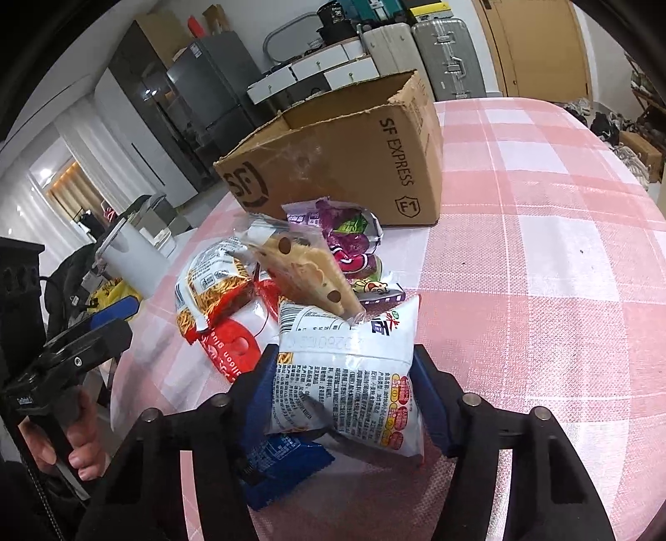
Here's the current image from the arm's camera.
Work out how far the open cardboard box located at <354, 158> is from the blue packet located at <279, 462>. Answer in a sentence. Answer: The 3D distance between the open cardboard box located at <354, 158> and the blue packet located at <279, 462> comes to 207 mm.
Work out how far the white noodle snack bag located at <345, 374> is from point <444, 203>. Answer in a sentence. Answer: The 3D distance between the white noodle snack bag located at <345, 374> and point <444, 203> comes to 196 mm.
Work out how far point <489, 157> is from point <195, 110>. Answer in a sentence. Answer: The 3D distance between point <489, 157> and point <195, 110> comes to 2994 mm.
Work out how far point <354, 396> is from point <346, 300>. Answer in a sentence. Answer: The 3D distance between point <354, 396> and point <346, 300> comes to 63 mm.
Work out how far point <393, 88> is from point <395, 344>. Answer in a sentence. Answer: The 3D distance between point <393, 88> and point <395, 344> comes to 307 mm.
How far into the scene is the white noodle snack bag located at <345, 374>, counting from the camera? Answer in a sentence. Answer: The white noodle snack bag located at <345, 374> is at a depth of 99 mm.
